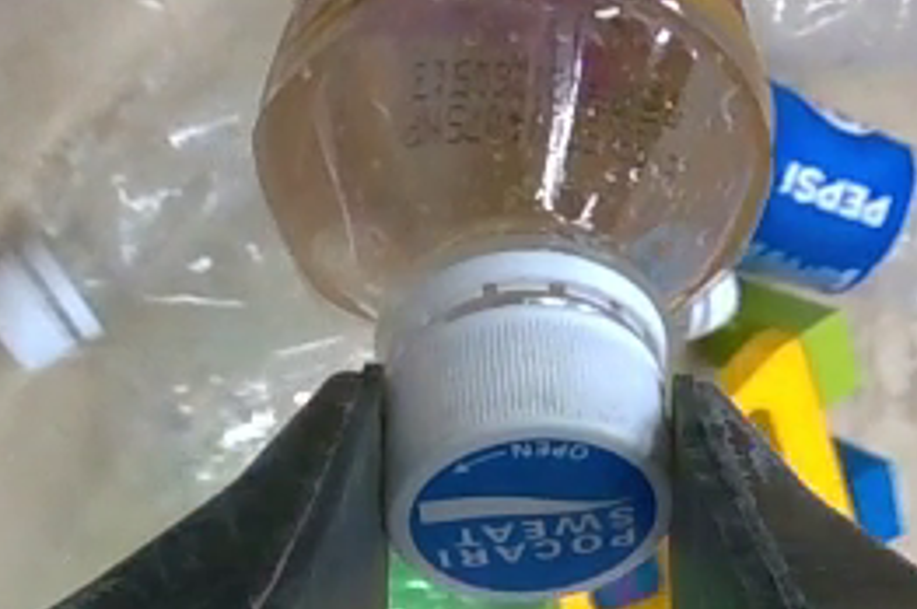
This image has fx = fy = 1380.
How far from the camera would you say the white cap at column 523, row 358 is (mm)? The camera sees the white cap at column 523, row 358 at a depth of 132 millimetres.
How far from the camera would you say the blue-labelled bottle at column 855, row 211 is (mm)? The camera sees the blue-labelled bottle at column 855, row 211 at a depth of 494 millimetres.
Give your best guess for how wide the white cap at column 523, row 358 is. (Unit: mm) The breadth of the white cap at column 523, row 358 is about 27 millimetres.
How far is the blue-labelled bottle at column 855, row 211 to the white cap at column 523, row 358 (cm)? The segment joining the blue-labelled bottle at column 855, row 211 and the white cap at column 523, row 358 has a length of 38.0 centimetres.
